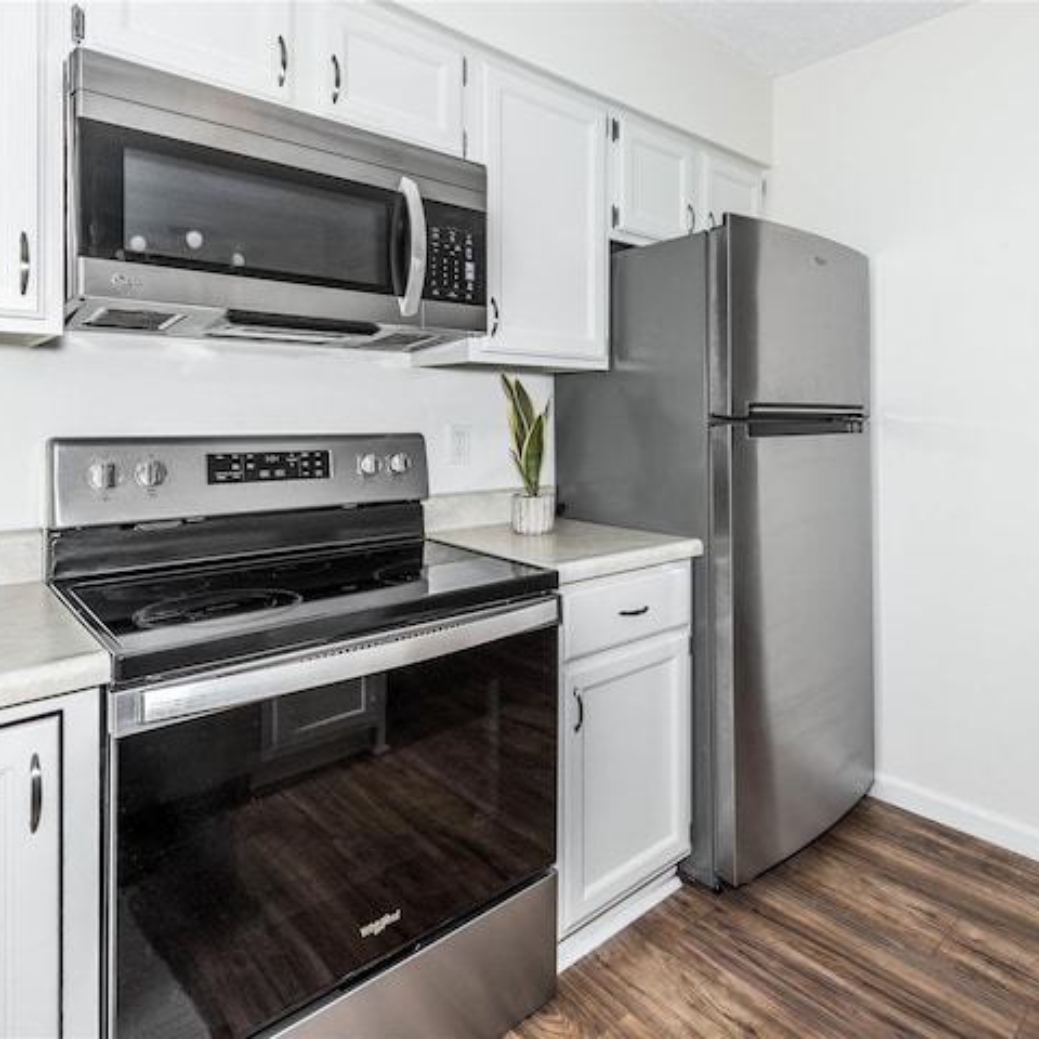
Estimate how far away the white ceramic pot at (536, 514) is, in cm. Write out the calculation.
Edge pixels: (511, 514), (555, 514)
Real size ≈ 12.4 cm
Apparent size = 555 − 511 = 44 px
Focal length ≈ 780 px
Depth = focal length × real size ÷ apparent size = 780 × 12.4 ÷ 44 = 219.8 cm
